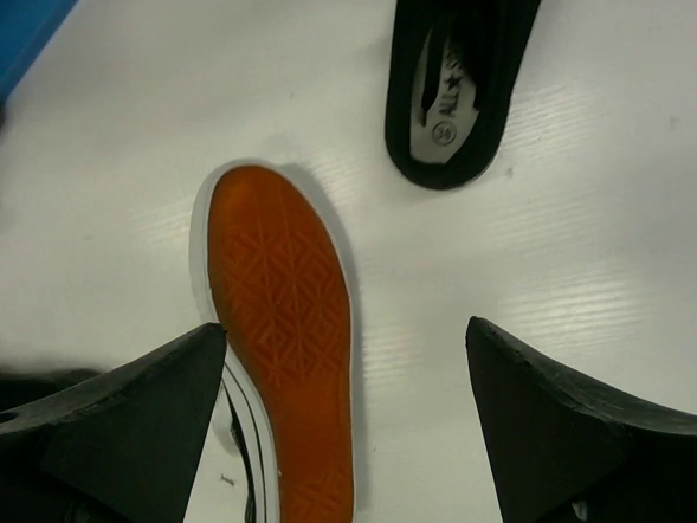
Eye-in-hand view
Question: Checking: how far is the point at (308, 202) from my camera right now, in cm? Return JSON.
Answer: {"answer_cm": 27.9}

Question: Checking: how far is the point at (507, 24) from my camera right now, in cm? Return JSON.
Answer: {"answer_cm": 21.8}

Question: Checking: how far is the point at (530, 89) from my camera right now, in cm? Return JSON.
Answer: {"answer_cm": 26.8}

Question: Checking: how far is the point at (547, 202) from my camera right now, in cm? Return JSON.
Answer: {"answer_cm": 27.3}

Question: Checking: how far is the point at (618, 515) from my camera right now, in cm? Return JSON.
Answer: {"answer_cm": 6.3}

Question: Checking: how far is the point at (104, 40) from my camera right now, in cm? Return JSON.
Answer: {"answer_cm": 31.7}

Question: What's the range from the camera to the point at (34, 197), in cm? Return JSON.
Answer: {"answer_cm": 34.3}

